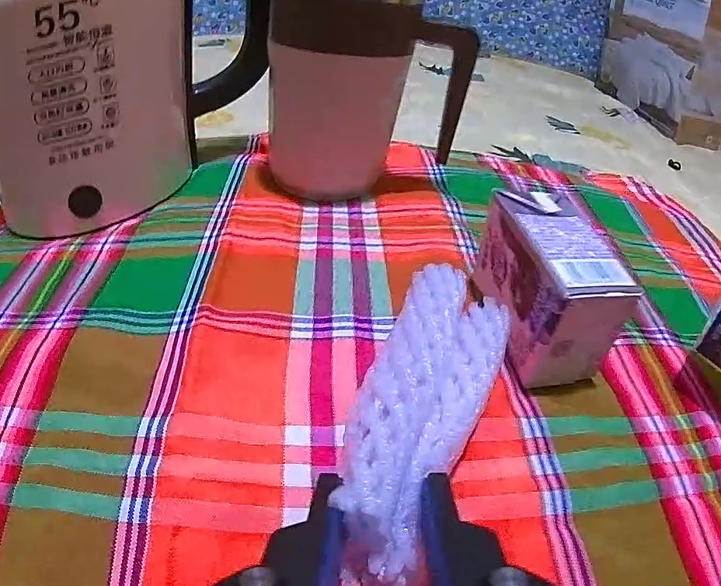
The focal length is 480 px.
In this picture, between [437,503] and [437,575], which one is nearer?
[437,575]

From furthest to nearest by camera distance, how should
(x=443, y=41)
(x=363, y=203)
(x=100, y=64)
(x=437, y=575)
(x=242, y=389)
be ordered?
1. (x=363, y=203)
2. (x=443, y=41)
3. (x=100, y=64)
4. (x=242, y=389)
5. (x=437, y=575)

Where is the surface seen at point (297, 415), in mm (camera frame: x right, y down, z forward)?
(-22, 41, 157)

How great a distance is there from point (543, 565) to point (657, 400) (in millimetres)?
103

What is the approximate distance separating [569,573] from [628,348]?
0.124m

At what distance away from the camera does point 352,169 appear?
277mm

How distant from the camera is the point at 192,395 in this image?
0.159m

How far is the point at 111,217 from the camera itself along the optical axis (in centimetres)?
24.8

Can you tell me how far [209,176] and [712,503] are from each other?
32.5 centimetres

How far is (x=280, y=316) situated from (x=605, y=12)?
155.1cm

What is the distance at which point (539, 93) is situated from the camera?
1.044 metres

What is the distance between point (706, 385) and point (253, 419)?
209mm

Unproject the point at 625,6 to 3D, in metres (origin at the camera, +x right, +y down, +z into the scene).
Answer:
(0.740, -0.877, 1.060)

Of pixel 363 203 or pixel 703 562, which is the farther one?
pixel 363 203

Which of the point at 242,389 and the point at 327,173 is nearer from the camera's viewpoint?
the point at 242,389

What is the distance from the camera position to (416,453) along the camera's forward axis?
0.399 ft

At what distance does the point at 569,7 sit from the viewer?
1171 millimetres

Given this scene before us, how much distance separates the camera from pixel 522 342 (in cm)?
17.6

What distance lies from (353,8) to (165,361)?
189 mm

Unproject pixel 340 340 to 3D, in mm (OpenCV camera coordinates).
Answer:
(-8, 19, 188)

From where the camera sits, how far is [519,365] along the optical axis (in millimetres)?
179

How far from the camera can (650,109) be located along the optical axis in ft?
3.584

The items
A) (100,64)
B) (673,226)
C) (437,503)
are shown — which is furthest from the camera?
(673,226)
